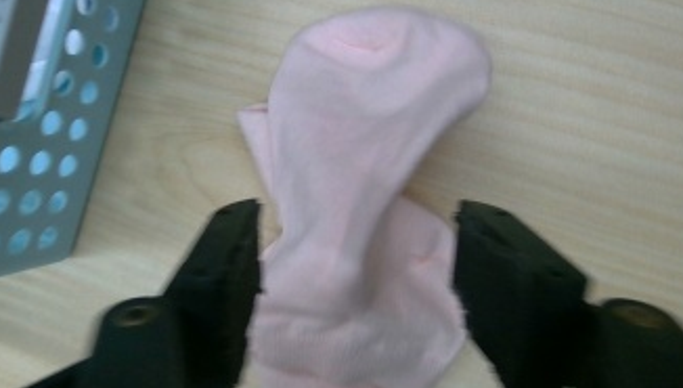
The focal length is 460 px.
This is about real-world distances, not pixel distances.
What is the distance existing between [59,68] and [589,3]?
20.0 centimetres

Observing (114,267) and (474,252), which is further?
(114,267)

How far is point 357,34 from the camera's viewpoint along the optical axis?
175 mm

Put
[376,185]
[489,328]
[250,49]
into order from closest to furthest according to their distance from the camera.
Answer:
[489,328], [376,185], [250,49]

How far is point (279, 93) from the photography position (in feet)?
0.584

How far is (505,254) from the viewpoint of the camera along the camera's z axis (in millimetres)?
81

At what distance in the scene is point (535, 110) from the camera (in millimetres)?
185

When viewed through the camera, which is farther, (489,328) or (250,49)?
(250,49)

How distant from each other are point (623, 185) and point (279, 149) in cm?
13.4

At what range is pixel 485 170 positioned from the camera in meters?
0.186

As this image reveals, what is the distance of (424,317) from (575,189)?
3.06 inches

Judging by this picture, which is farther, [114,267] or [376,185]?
[114,267]

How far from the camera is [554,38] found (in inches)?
7.29

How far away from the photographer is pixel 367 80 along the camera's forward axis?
6.76 inches

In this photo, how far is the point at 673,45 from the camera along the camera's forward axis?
18.2 cm

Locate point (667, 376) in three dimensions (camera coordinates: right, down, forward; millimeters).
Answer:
(40, 23, 57)

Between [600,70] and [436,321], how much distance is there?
4.61 inches

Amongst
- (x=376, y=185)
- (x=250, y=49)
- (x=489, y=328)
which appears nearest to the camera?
(x=489, y=328)

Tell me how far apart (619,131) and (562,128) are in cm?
2.1

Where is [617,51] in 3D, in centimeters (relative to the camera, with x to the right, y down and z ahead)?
(10.7, -5.5, 18.3)

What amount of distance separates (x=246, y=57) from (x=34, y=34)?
86mm

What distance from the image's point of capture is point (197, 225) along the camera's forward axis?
0.636ft

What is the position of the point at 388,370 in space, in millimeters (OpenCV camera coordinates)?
(19, 70, 181)
